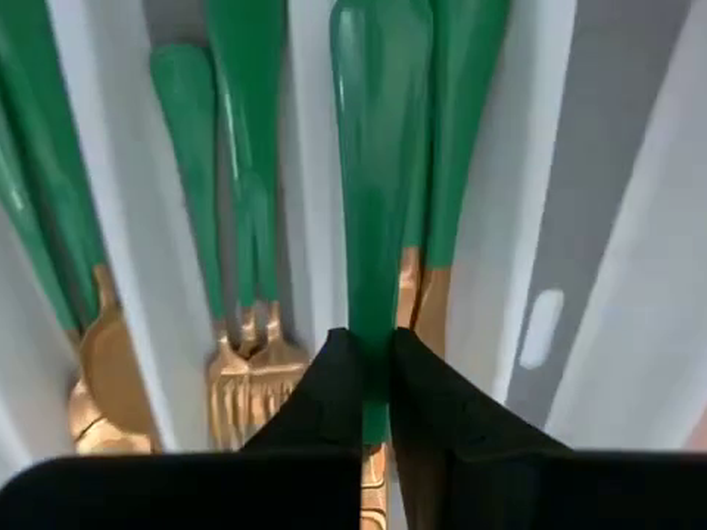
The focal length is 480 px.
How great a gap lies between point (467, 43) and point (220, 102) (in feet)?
0.24

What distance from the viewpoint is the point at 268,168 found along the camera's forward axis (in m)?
0.15

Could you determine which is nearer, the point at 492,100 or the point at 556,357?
the point at 492,100

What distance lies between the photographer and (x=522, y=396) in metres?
0.23

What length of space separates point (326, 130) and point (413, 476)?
96 mm

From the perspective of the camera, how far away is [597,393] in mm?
200

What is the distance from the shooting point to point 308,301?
7.06 inches

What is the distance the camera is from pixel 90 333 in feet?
0.56

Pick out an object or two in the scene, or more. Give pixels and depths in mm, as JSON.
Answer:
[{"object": "spoon", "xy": [102, 370], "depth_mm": 178}]

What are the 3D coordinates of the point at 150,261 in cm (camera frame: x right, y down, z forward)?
(-6.9, -0.1, 15.8)

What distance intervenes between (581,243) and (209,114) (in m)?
0.14

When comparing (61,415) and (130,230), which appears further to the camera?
(61,415)

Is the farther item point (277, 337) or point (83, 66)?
point (277, 337)

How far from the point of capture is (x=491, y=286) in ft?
0.54

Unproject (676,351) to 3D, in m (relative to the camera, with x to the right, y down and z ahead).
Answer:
(0.104, 0.028, 0.161)

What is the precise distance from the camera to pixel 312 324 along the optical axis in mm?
183

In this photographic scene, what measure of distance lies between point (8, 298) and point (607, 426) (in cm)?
23.6

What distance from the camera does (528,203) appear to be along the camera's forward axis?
5.54 inches
